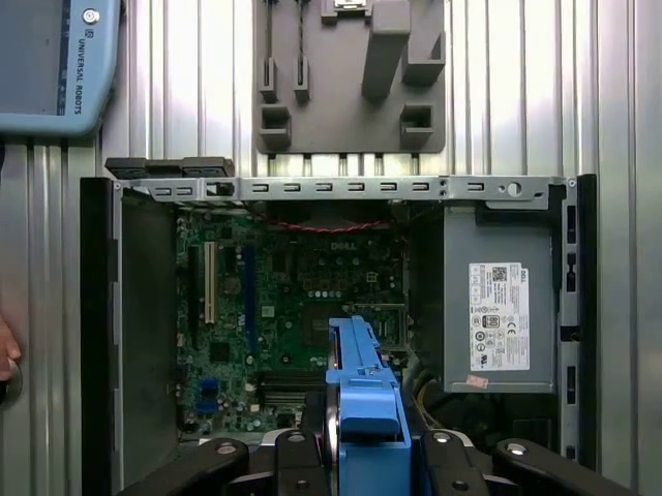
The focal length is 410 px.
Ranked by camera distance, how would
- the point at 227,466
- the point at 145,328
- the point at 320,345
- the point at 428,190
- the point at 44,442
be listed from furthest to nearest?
the point at 44,442 → the point at 320,345 → the point at 145,328 → the point at 428,190 → the point at 227,466

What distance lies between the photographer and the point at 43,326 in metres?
0.463

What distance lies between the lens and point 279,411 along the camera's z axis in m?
0.434

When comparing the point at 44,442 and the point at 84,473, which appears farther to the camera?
the point at 44,442

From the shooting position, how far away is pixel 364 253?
43.4 centimetres

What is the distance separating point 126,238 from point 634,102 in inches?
21.01

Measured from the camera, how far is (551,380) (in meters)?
0.291

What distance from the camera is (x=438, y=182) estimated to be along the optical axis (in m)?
0.279

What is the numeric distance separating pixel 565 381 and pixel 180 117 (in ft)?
1.476

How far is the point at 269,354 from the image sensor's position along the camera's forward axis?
43.7cm

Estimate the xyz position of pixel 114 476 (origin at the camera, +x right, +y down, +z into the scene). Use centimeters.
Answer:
(-15.5, 16.0, 28.9)

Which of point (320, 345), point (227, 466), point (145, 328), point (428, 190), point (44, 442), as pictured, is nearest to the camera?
point (227, 466)

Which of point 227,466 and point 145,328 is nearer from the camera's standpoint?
point 227,466

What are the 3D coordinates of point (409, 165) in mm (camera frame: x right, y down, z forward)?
(86, -97, 453)

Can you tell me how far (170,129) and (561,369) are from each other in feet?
1.460

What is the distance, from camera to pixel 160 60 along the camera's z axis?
18.15 inches

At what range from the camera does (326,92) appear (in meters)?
0.449

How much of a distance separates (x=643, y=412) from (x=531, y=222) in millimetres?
324

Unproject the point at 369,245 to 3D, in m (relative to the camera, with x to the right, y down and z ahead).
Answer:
(0.041, -0.009, 0.434)

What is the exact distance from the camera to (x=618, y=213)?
44.8 cm

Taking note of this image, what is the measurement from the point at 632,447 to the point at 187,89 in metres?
0.638

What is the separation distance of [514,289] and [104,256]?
292mm

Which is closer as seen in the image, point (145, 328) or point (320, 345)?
point (145, 328)
